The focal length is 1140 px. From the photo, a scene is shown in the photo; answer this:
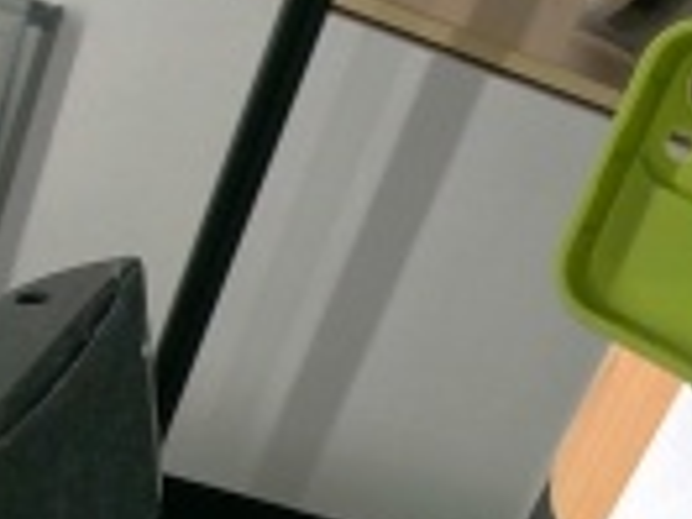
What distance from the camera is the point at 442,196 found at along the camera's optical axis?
57.27 inches

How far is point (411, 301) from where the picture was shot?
1.509 m

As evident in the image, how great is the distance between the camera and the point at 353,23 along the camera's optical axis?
1361mm

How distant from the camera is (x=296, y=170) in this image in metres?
1.425

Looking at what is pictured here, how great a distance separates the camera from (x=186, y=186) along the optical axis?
1398mm

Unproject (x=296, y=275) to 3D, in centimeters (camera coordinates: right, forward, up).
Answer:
(-5.9, 148.1, -2.0)

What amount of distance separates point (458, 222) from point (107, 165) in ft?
1.446

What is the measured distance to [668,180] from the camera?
0.844ft

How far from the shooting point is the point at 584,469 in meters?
0.501

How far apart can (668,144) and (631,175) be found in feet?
0.037

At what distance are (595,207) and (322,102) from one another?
115.2 centimetres

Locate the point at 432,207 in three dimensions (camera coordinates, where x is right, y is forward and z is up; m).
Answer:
(0.115, 1.460, 0.068)

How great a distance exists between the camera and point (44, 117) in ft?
4.437

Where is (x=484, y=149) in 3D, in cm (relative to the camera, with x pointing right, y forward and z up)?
(17.9, 143.5, 14.0)

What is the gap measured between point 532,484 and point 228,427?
0.458 meters

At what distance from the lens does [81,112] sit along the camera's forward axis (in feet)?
4.442
